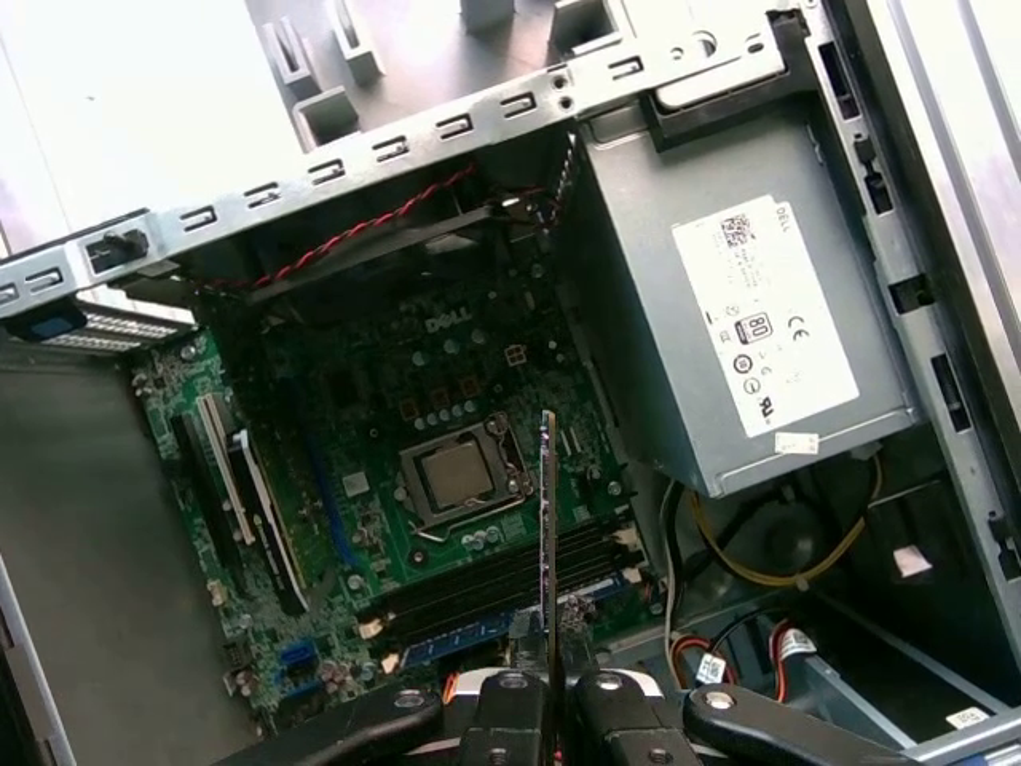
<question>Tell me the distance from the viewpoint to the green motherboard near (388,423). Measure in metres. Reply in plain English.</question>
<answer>The green motherboard near (388,423) sits 0.358 m from the camera.</answer>
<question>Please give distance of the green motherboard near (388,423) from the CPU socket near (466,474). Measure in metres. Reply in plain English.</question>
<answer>In the real scene, the green motherboard near (388,423) and the CPU socket near (466,474) are separated by 0.053 m, point to point.</answer>
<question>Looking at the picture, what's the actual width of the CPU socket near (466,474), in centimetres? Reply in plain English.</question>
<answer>The estimated width of the CPU socket near (466,474) is 6.7 cm.</answer>
